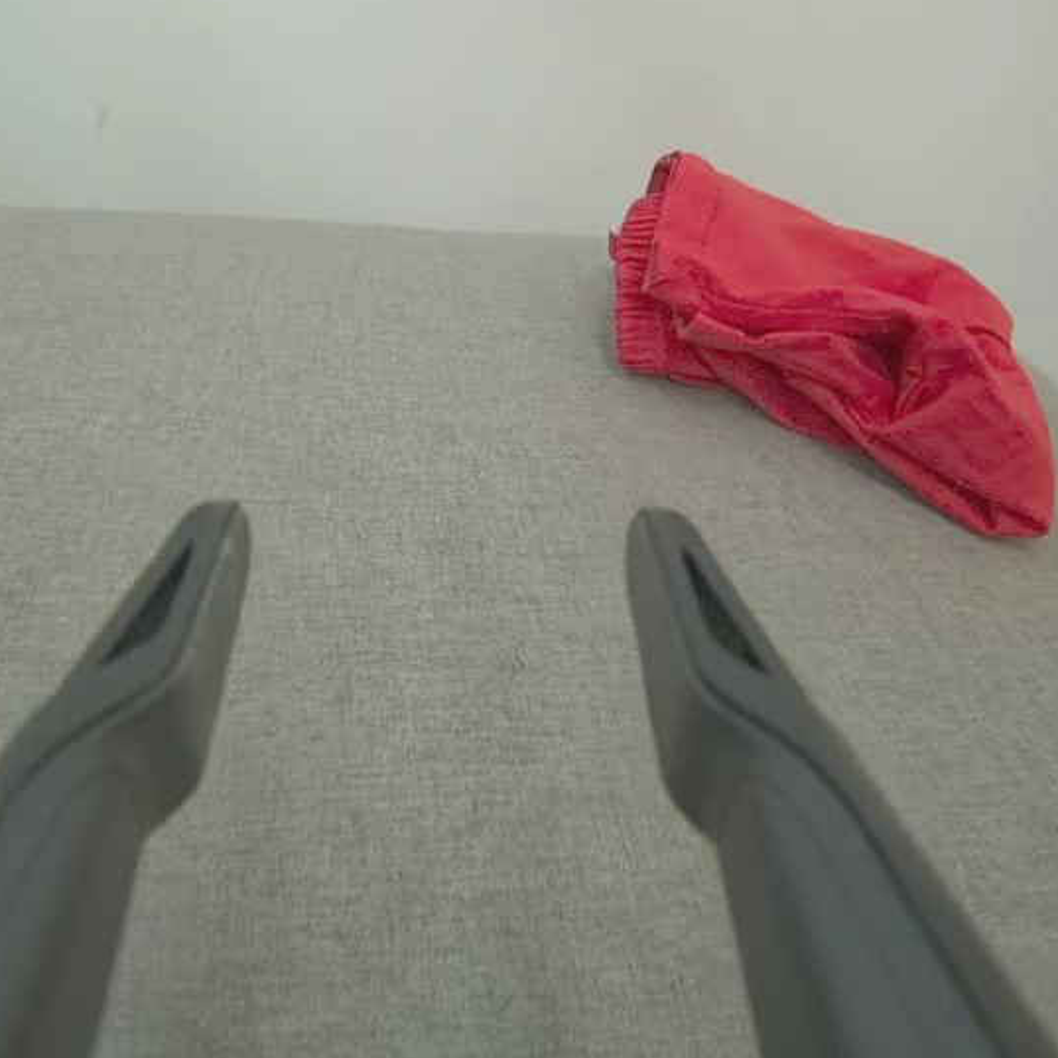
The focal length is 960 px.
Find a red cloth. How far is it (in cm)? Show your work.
Pixel: (787, 310)
Edges: (616, 235), (1049, 436)
Size in the image = √((1049 - 616)² + (436 - 235)²) = 477 px
Actual size ≈ 15.1 cm
Distance = focal length · actual size / size in the image = 960 · 15.1 / 477 = 30.4 cm
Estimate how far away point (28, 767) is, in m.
0.074
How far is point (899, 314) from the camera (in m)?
0.288
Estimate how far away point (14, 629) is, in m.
0.211
